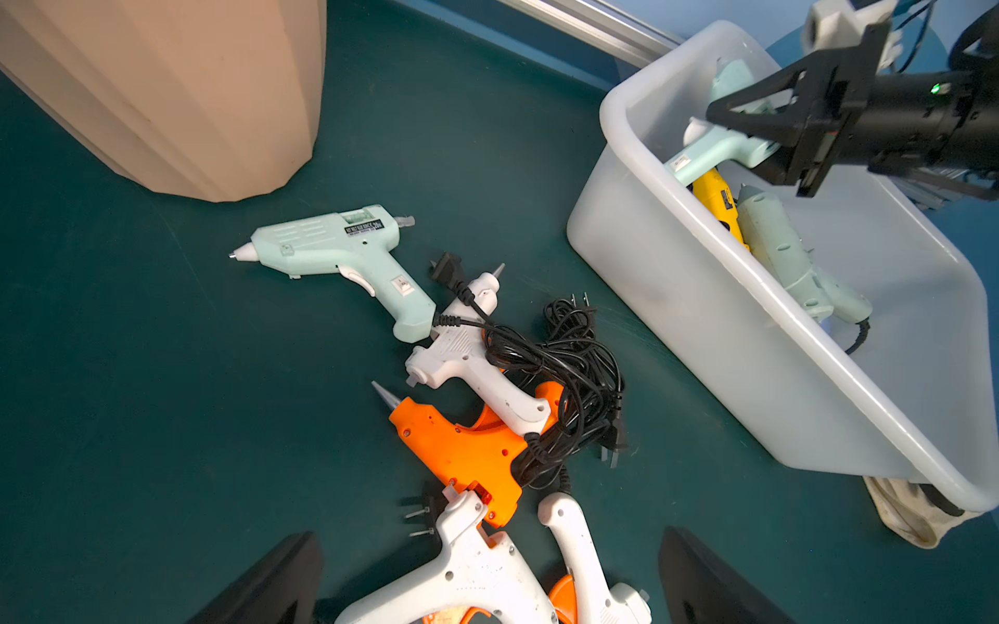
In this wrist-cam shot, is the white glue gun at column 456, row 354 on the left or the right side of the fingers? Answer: left
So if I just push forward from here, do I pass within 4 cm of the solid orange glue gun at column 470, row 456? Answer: no
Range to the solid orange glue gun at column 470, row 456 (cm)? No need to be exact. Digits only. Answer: 23
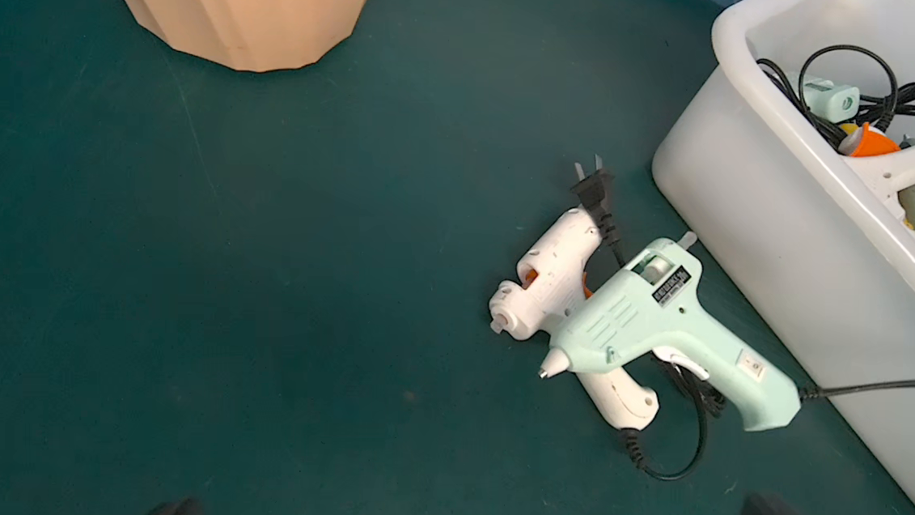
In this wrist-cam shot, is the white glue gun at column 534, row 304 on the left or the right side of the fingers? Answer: right
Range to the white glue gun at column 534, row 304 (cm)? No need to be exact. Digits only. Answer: 29
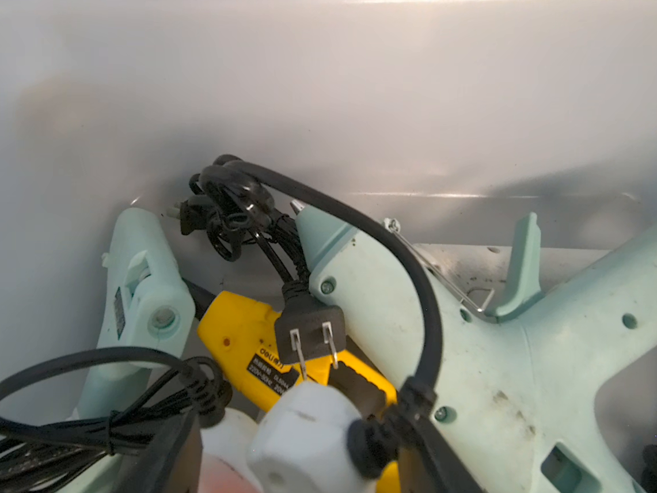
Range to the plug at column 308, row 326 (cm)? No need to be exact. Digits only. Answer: 15
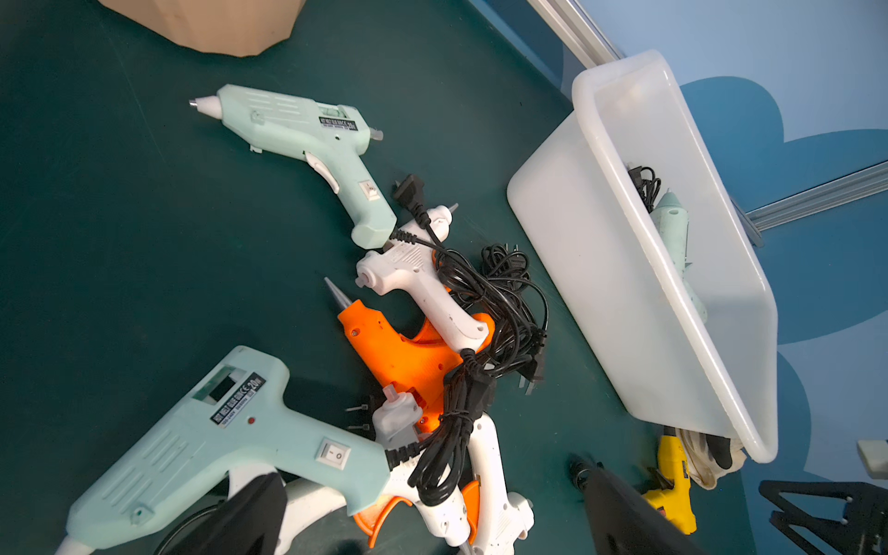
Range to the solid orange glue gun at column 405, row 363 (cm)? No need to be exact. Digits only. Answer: 21
